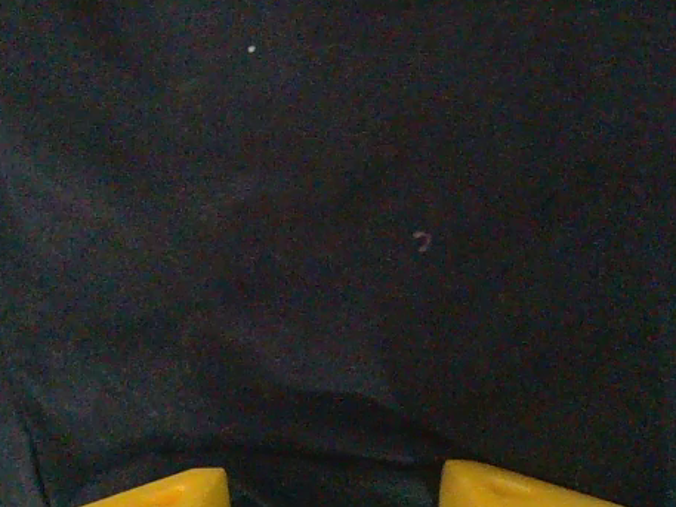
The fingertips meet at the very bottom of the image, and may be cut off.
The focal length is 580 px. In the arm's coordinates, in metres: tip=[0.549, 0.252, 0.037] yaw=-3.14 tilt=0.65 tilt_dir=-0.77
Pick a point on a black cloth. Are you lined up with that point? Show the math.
Black cloth: at (324, 210)
Going straight down, the gripper lands at: (355, 477)
Offset right in the image: about -0.004 m
Offset up in the image: about 0.046 m
Image right, in the arm's axes = (cos(yaw), sin(yaw)) = (cos(-3.14), sin(-3.14)) = (-1.000, -0.002)
Image up, in the arm's axes = (-sin(yaw), cos(yaw)) = (0.002, -1.000)
Move = offset right * image right + offset up * image up = -0.004 * (-1.000, -0.002) + 0.046 * (0.002, -1.000) = (0.004, -0.046) m
Target = tip + move = (0.549, 0.252) + (0.004, -0.046) = (0.553, 0.206) m
Length of the move = sqrt(0.004^2 + (-0.046)^2) = 0.046 m
Lined up (within 0.02 m)? 0.046 >= 0.02, so no
